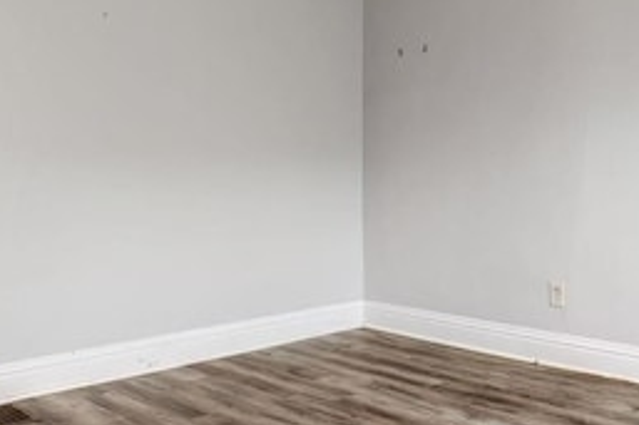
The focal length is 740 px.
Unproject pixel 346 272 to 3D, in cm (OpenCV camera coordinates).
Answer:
(20, 39, 496)

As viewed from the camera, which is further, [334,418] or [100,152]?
[100,152]

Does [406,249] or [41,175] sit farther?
[406,249]

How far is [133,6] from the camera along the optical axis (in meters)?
3.90

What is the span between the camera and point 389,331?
4822 mm

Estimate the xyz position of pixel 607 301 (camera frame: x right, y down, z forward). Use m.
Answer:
(1.47, 0.45, 3.64)

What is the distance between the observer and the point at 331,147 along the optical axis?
4.85 metres

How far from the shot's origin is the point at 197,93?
4.20m

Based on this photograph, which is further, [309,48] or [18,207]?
[309,48]

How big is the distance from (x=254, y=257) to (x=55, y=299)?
115cm

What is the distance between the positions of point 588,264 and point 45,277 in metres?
2.66

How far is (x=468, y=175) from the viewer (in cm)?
432

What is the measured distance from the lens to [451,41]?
4355 millimetres

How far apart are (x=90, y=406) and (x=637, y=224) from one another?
8.81 feet

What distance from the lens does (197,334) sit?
4237mm

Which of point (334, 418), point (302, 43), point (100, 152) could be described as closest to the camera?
point (334, 418)

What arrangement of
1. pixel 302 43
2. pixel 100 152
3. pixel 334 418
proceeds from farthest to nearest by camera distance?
pixel 302 43
pixel 100 152
pixel 334 418

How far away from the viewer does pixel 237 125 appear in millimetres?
4384

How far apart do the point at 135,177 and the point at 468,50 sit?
1996mm

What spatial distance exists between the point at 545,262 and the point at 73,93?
256 cm

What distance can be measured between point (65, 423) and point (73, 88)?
1.55 m

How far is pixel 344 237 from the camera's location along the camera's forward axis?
4.94m

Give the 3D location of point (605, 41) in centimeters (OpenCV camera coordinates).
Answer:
(145, -87, 357)
